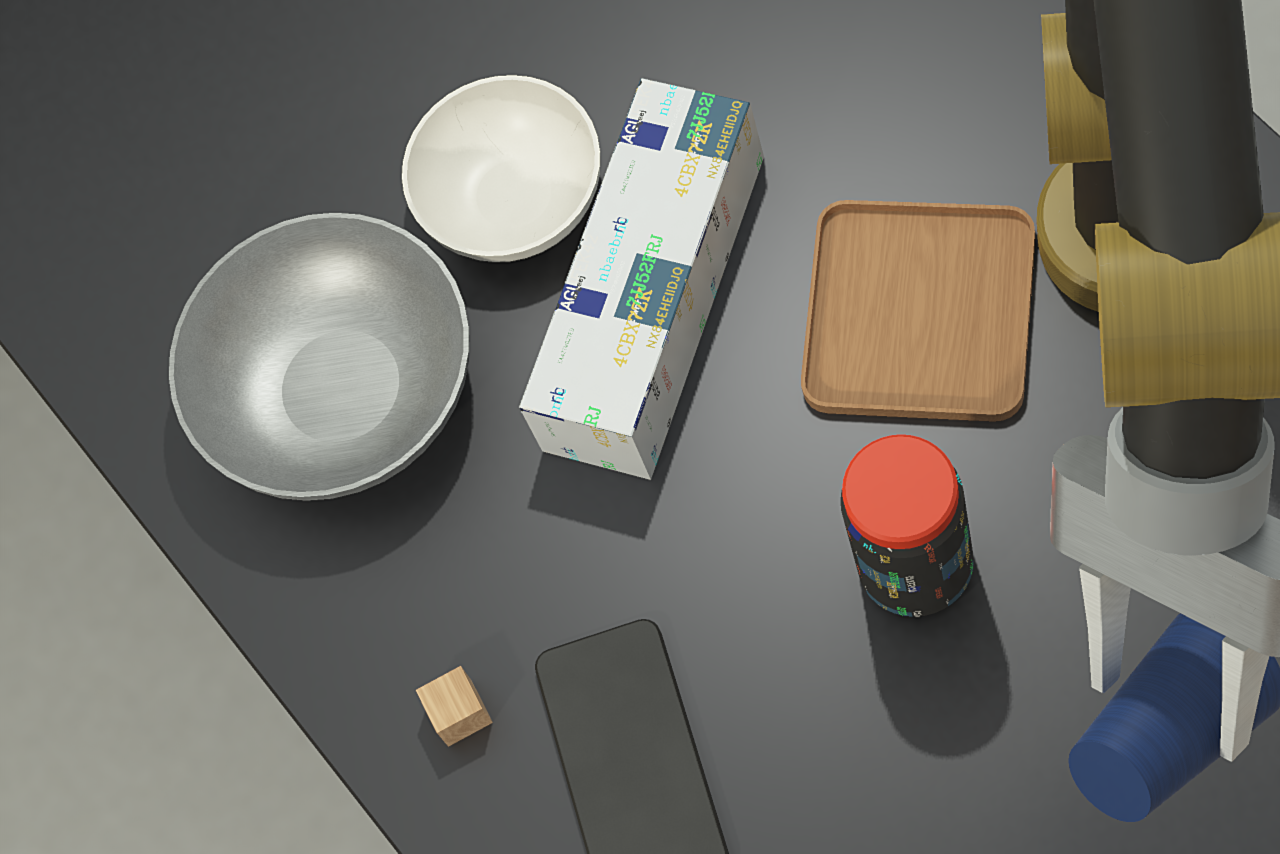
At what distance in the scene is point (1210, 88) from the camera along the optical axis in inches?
45.02

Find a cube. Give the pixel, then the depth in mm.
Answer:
[454,706], 1566 mm

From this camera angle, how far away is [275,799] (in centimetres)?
240.3

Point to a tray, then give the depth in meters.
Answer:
(919,310), 1.639 meters

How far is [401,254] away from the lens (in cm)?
167.1

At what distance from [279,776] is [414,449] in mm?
881

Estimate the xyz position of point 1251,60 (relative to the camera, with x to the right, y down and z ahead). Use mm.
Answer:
(554, -332, 2517)

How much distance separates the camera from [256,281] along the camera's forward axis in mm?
1687

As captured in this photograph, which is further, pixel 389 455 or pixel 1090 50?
pixel 389 455

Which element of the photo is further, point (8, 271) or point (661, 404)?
point (8, 271)

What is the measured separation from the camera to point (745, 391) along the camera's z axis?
5.382ft

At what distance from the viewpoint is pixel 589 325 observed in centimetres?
159.4

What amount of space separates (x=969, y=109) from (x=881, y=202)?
0.278 feet

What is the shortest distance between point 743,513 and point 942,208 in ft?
0.725

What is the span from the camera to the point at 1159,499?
47.91 inches

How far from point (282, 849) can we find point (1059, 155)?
46.53 inches

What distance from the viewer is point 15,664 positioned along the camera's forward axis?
2490 mm

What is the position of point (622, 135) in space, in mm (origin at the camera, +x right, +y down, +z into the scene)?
(-10, -172, 1637)

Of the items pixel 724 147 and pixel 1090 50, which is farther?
pixel 724 147
